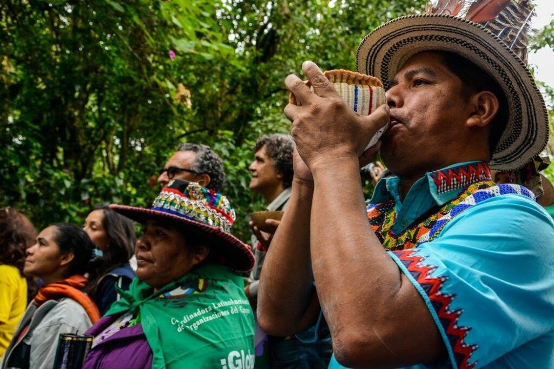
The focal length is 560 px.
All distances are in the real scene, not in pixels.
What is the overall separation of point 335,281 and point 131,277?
11.7 feet

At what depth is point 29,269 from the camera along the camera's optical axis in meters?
4.44

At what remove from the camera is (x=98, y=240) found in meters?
5.13

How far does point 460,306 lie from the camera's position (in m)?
1.13

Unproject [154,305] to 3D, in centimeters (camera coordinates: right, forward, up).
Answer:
(-68, 312, -67)

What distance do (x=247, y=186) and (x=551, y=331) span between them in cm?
631

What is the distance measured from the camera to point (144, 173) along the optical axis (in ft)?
27.1

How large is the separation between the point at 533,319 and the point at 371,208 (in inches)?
27.1

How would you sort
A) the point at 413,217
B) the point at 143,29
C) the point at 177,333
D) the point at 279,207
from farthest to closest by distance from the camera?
the point at 143,29 → the point at 279,207 → the point at 177,333 → the point at 413,217

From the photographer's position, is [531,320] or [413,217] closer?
[531,320]

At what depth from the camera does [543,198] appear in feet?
10.1

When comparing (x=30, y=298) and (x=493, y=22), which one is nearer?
(x=493, y=22)

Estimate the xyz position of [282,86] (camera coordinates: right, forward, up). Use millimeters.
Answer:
(87, 9531, 1666)

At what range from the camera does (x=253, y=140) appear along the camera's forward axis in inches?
346

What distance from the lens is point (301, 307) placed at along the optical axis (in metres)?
1.64

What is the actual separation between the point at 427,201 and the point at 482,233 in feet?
1.11

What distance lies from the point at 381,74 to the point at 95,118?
7181mm

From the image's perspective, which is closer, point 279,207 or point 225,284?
point 225,284

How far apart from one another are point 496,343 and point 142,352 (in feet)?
7.04

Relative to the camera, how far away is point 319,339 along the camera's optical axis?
1774mm

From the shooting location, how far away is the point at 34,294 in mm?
5059

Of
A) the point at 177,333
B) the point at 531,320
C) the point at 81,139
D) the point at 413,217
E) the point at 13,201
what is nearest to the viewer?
the point at 531,320

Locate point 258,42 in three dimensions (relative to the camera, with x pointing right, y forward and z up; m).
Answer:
(-0.34, 10.19, 2.57)
